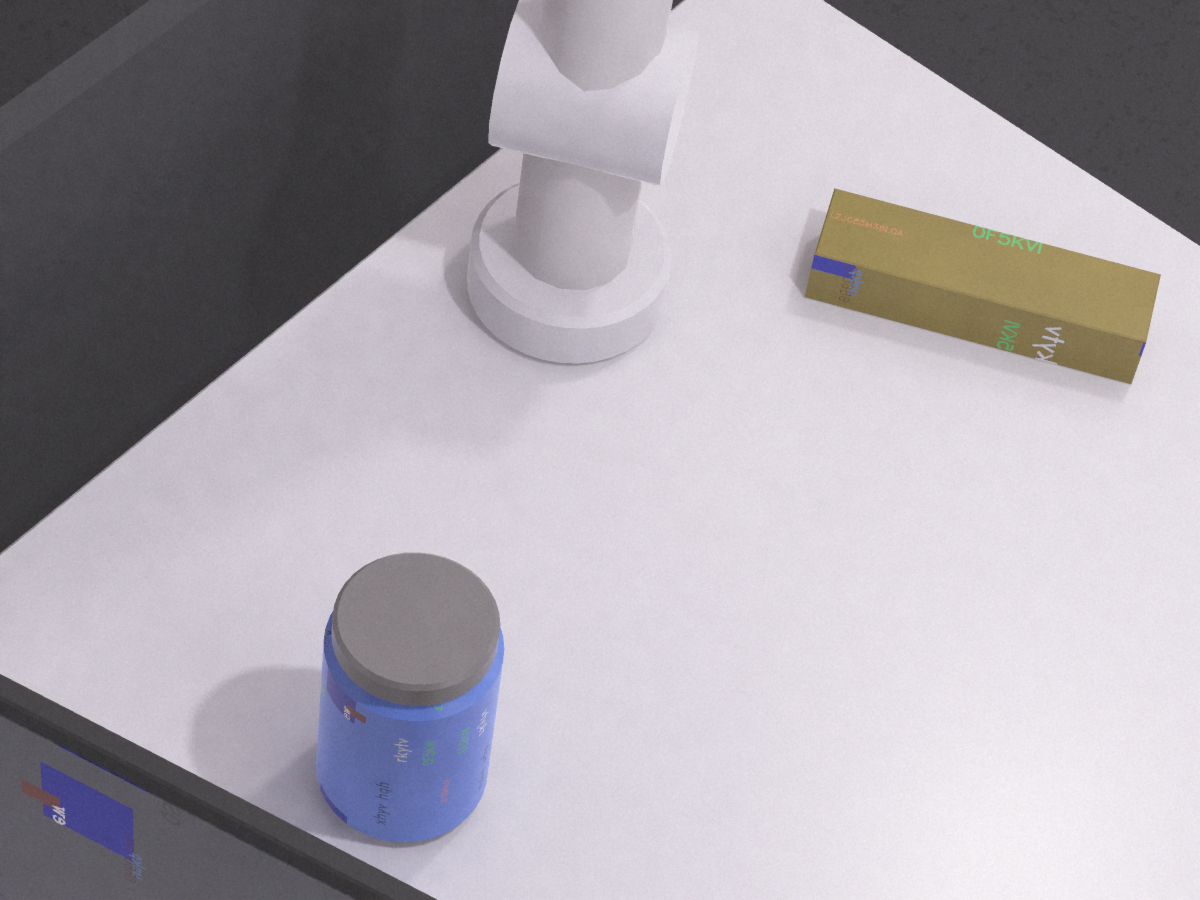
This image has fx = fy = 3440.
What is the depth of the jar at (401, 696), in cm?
144.6
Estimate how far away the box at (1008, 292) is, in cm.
168.5
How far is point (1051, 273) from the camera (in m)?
1.704
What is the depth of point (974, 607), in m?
1.619
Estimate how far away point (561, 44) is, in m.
1.547
